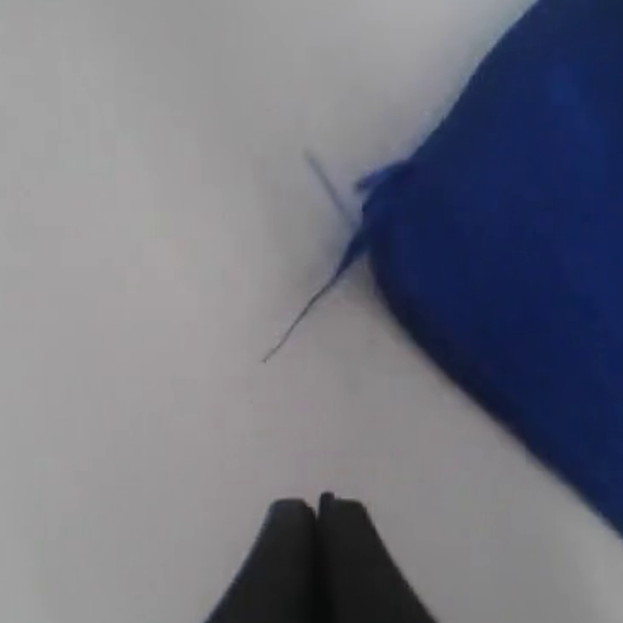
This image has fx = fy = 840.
offset from gripper axis to the blue towel seen at x=598, y=246: 7.6 cm to the right and 1.6 cm up.
